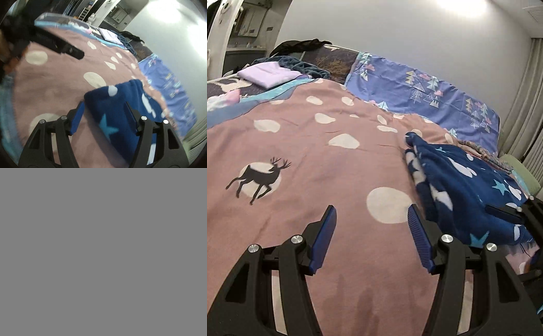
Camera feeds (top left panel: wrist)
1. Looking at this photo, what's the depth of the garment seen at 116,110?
Approximately 5.0 inches.
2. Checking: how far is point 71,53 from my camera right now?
Approximately 4.1 inches.
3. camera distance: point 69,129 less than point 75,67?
Yes.
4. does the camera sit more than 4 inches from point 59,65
Yes.
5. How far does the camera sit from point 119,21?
Approximately 119.7 inches.
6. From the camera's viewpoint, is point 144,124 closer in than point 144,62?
Yes.
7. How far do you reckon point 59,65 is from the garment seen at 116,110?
Approximately 6.4 inches.
